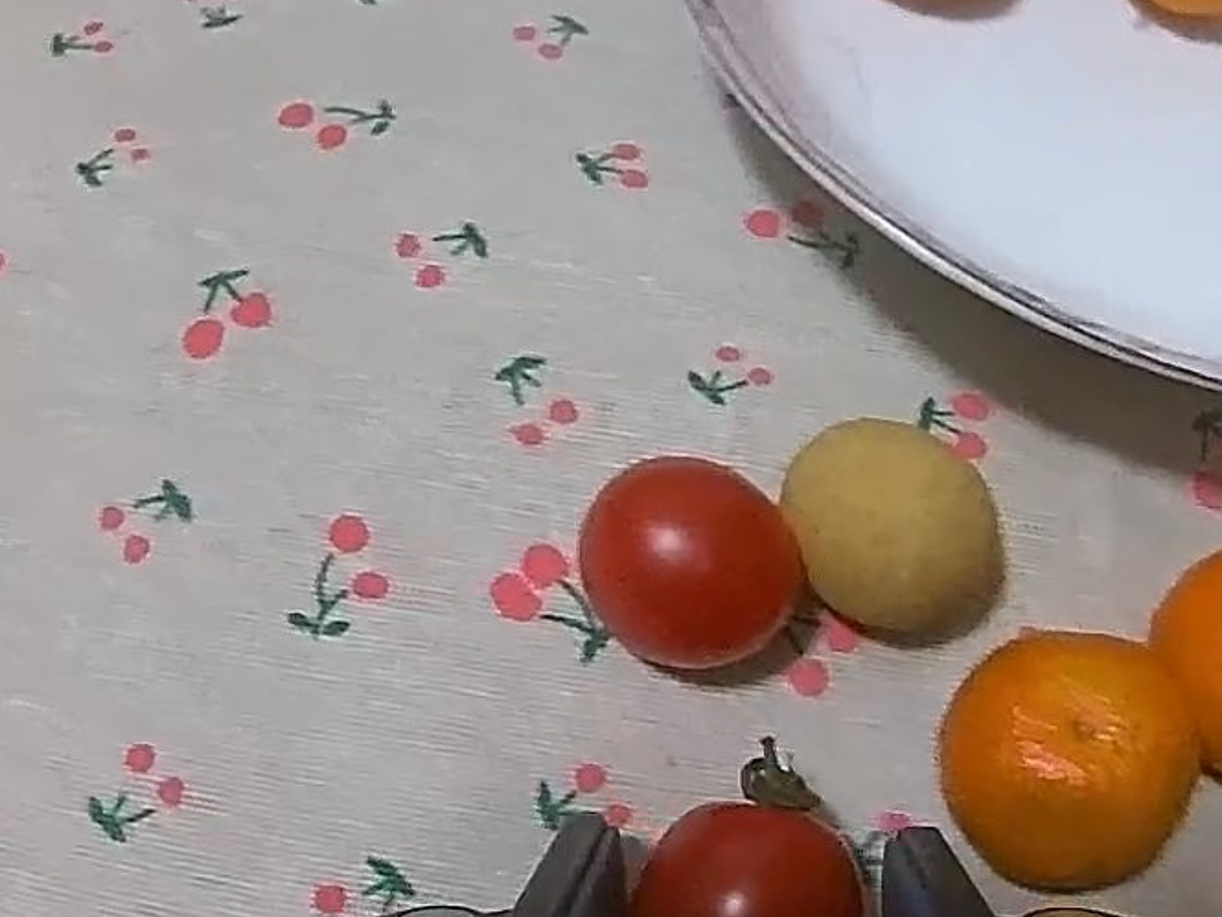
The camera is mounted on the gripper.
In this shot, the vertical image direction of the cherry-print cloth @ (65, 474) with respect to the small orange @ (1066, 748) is up.
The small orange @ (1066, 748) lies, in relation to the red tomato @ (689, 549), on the right side of it in the image.
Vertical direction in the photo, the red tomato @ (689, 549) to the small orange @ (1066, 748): down.
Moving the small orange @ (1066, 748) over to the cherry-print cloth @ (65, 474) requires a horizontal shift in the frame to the left.
